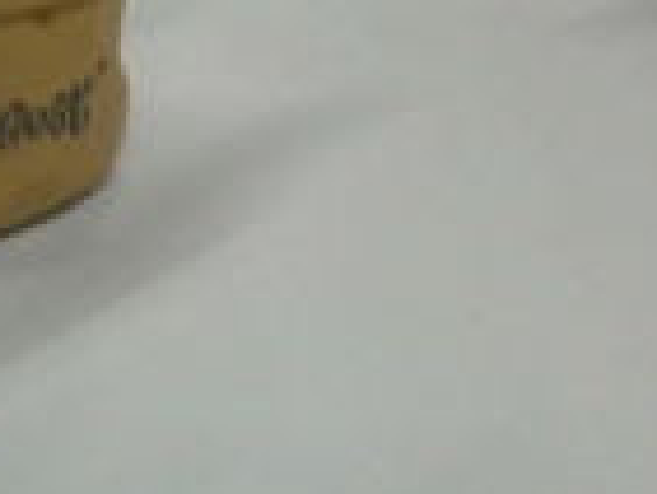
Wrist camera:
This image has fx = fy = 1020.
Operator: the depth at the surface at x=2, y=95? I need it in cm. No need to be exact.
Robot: The surface at x=2, y=95 sits about 21 cm away.
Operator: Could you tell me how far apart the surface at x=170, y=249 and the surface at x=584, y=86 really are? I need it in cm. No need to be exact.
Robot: roughly 18 cm
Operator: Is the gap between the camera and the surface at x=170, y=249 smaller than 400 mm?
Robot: yes
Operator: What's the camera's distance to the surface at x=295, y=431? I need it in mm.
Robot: Close to 209 mm.
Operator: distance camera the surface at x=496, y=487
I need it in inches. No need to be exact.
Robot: The camera is 8 in from the surface at x=496, y=487.
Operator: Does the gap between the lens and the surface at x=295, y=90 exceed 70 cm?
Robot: no
